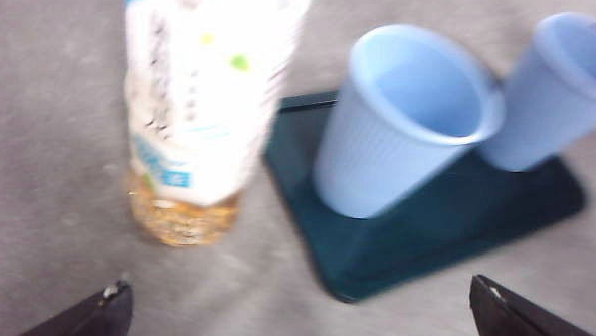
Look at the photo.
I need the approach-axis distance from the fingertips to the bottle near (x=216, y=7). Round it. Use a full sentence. The forward offset of the bottle near (x=216, y=7) from the gripper's fingertips along the gripper's axis is 2 inches.
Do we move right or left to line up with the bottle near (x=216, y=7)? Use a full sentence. In the photo, the bottle near (x=216, y=7) is found to the left of the gripper.
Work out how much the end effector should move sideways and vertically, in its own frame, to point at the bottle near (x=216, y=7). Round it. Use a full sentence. It's 1 inch left and 3 inches up in the gripper's frame.
